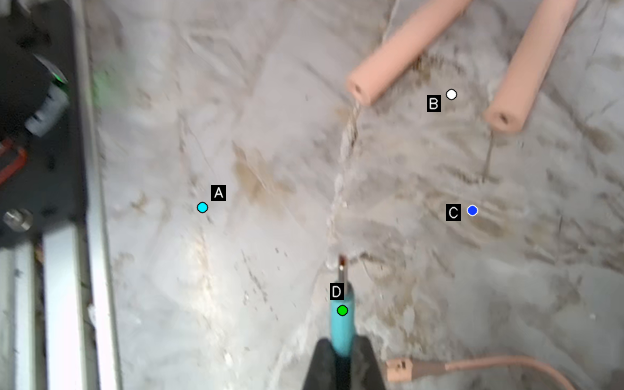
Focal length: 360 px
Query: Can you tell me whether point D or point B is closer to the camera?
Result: point D
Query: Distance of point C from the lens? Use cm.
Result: approximately 22.6 centimetres
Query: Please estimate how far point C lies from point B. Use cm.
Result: approximately 8.0 centimetres
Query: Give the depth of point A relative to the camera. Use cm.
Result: approximately 25.5 centimetres
